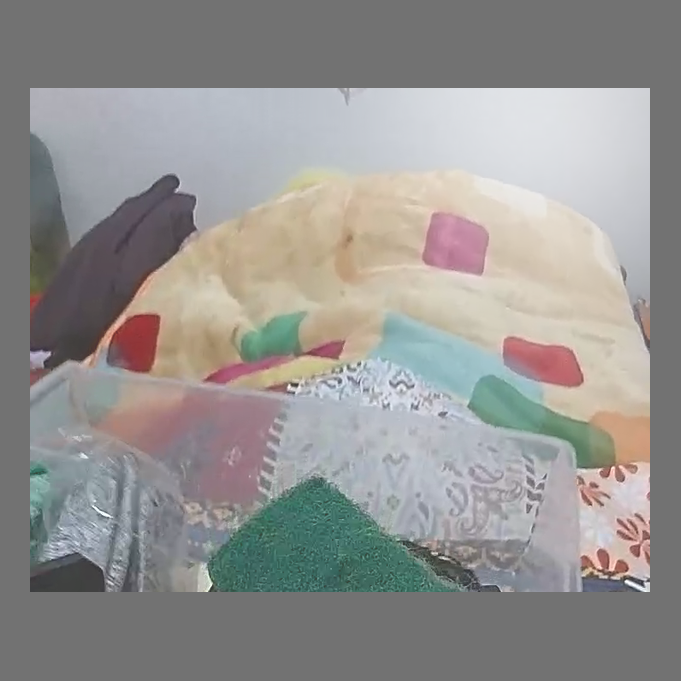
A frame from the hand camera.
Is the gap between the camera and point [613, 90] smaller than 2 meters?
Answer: Yes.
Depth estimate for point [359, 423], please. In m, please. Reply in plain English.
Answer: Estimated at 0.299 meters.
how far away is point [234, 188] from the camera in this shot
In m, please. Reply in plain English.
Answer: Depth: 1.572 meters.
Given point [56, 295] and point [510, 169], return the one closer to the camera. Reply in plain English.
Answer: Point [56, 295] is nearer.
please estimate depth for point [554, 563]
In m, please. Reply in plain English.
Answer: The depth is 0.147 meters.
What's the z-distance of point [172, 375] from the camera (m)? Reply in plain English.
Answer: It's 0.661 meters away.
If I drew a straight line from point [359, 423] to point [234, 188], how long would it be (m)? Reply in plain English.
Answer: My estimate is 1.415 meters.
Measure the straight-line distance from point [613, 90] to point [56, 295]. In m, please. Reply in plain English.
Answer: About 1.443 meters, straight-line.
